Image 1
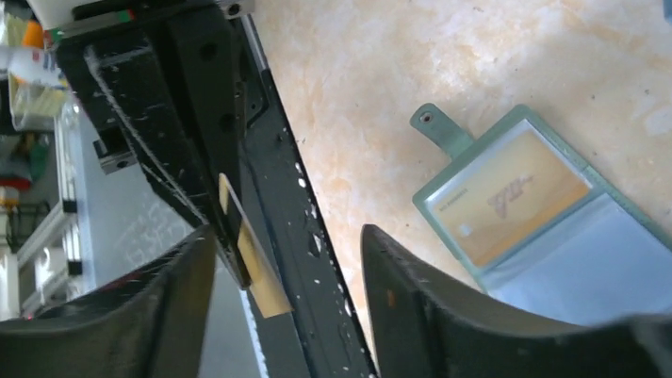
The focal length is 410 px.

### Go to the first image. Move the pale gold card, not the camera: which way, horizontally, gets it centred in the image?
left

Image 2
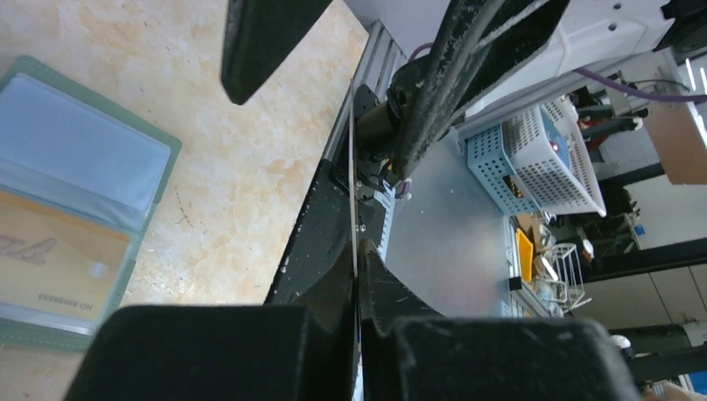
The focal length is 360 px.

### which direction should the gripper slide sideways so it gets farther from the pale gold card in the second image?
right

